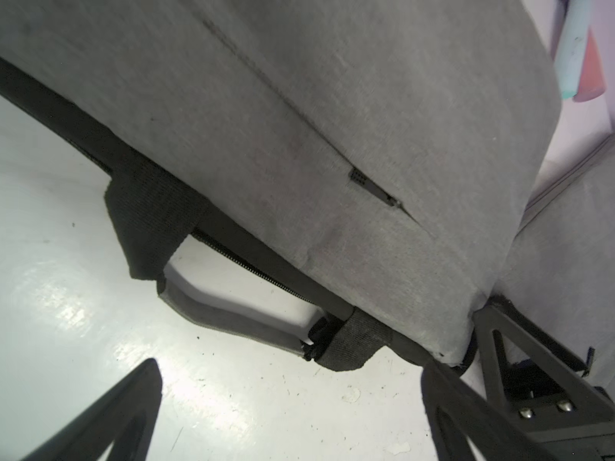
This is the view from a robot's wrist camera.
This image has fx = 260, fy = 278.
What's the depth of the surface at <491, 43> in this frame?
[1] 0.33 metres [2] 0.21 metres
Answer:
2
What's the depth of the surface at <19, 260> in this frame?
[1] 0.07 metres [2] 0.12 metres
Answer:
2
What's the depth of the surface at <470, 160> in this frame?
[1] 0.20 metres [2] 0.10 metres
Answer:
1
